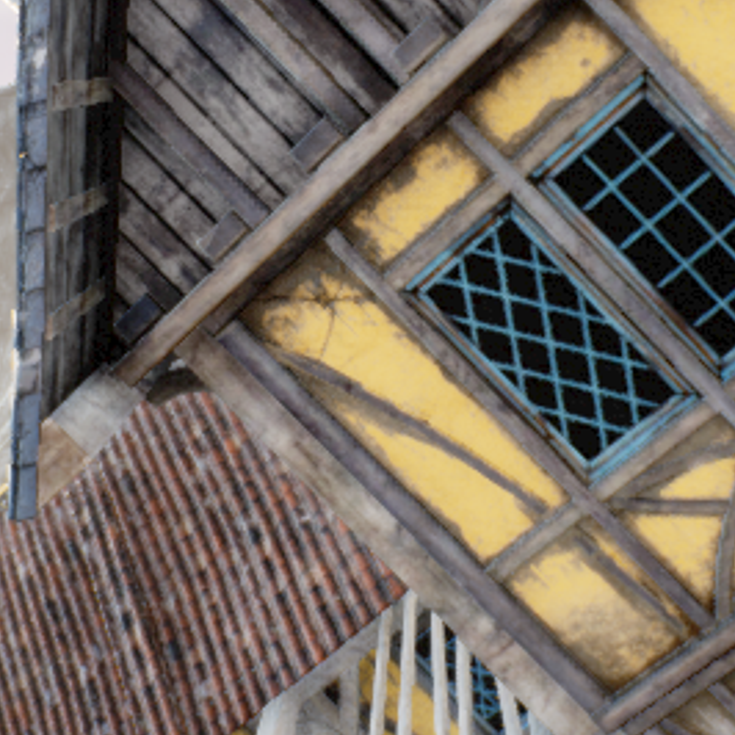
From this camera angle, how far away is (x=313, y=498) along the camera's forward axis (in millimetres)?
8636

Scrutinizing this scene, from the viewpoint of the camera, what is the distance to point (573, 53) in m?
3.75

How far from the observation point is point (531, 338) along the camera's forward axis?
13.9ft

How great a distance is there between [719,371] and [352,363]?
1703 millimetres

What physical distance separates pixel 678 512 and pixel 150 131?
305 cm

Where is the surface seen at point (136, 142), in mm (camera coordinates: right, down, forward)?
(-1028, -1006, 3768)

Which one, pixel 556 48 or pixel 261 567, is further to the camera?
pixel 261 567

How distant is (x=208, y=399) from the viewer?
9.54 m

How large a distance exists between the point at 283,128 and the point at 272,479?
18.8ft

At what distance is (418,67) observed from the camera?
3.52 meters

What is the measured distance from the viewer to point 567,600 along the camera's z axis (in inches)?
185

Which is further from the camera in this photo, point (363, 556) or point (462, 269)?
point (363, 556)

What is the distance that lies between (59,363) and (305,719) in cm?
581

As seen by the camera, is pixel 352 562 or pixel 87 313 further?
pixel 352 562

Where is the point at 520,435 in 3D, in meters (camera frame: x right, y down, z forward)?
(0.72, 0.29, 4.36)

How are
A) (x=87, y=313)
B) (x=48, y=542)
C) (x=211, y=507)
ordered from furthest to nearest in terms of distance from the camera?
1. (x=48, y=542)
2. (x=211, y=507)
3. (x=87, y=313)

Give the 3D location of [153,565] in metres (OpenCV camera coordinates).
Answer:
(-2.25, 1.97, 9.56)

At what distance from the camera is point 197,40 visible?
3590 millimetres

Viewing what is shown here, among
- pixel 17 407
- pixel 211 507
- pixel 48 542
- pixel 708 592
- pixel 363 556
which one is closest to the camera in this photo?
pixel 17 407

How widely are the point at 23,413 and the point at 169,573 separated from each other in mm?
6214

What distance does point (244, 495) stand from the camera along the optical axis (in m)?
9.16

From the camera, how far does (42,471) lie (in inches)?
143

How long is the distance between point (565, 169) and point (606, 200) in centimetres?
23
